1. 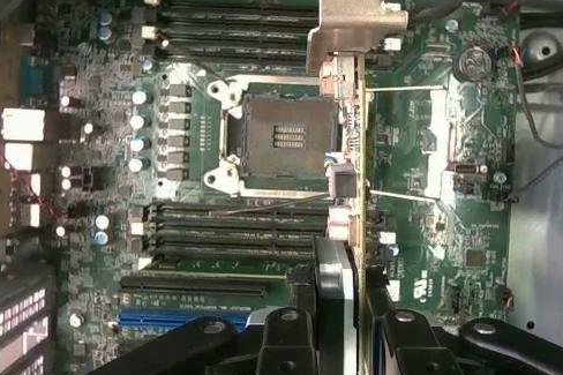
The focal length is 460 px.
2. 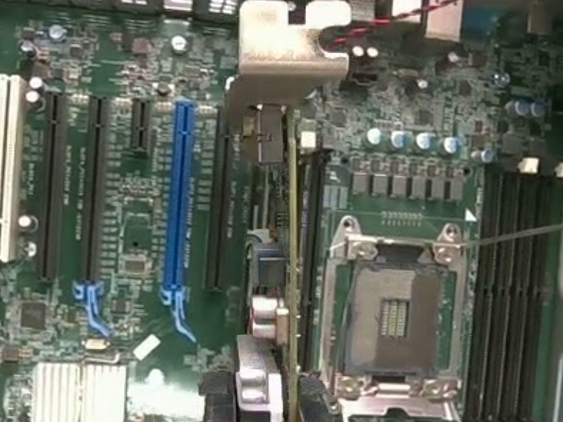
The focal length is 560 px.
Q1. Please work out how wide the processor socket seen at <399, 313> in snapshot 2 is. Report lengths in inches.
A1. My estimate is 3.0 in.

